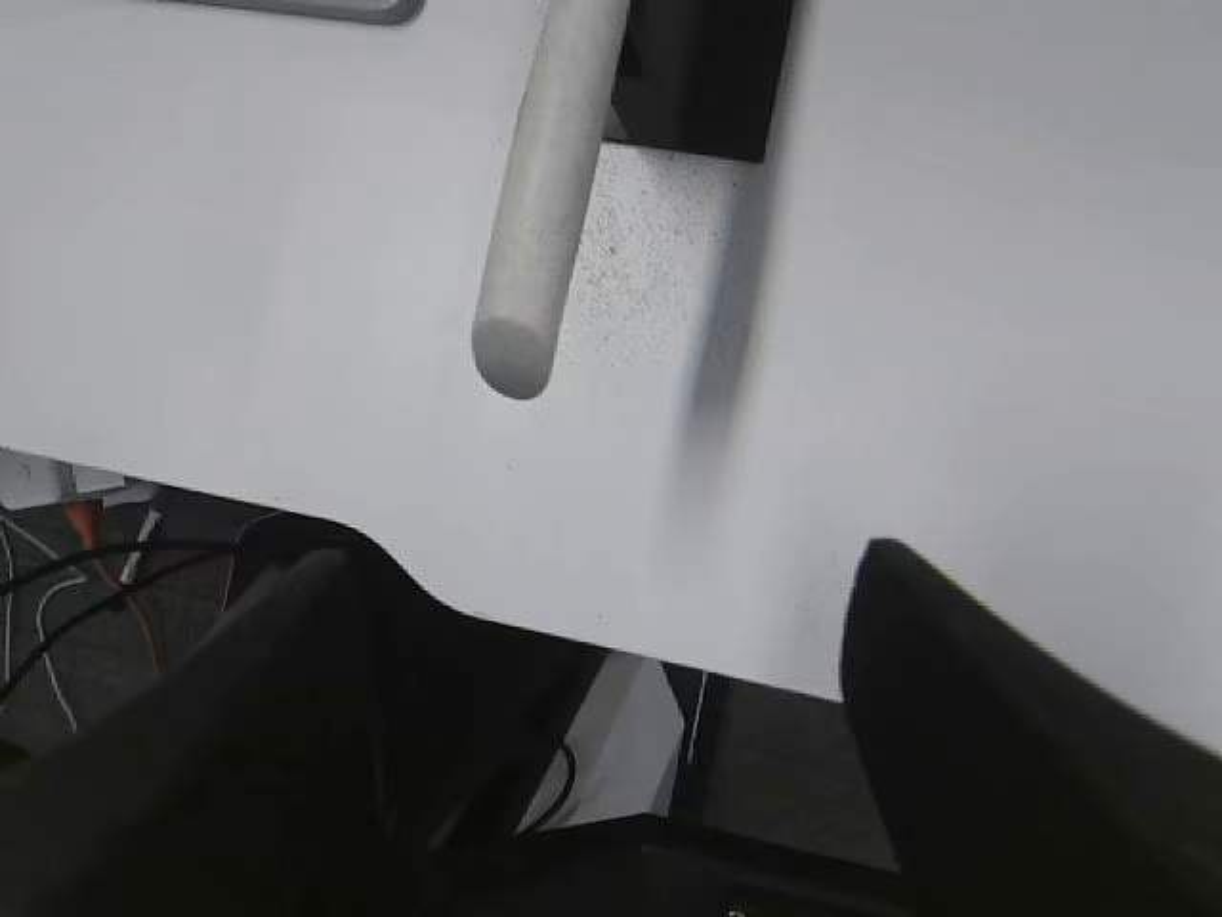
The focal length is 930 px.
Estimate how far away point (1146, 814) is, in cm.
6.5
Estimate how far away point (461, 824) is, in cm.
57.1
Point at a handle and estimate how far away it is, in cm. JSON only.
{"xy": [558, 142], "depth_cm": 19.9}
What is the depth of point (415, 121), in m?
0.36
